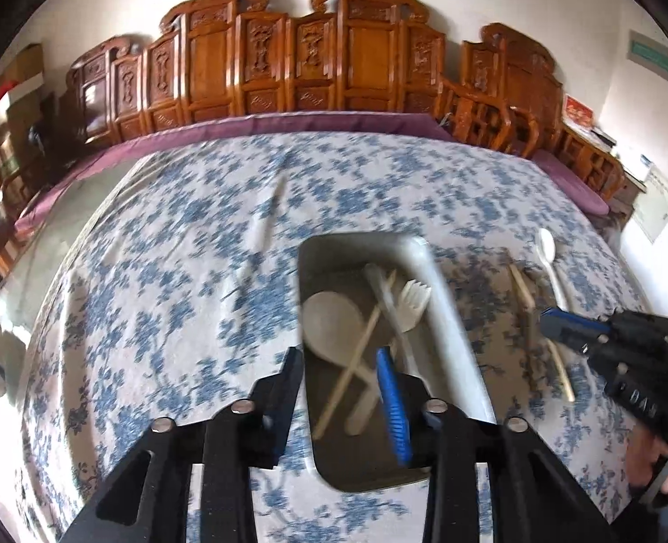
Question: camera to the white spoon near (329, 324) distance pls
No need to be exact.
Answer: About 218 mm.

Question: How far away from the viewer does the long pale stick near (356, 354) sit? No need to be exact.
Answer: About 213 mm.

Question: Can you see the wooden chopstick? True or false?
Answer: True.

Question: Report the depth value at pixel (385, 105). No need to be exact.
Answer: About 1052 mm.

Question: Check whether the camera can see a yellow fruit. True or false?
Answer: False.

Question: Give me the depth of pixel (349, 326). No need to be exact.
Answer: About 224 mm.

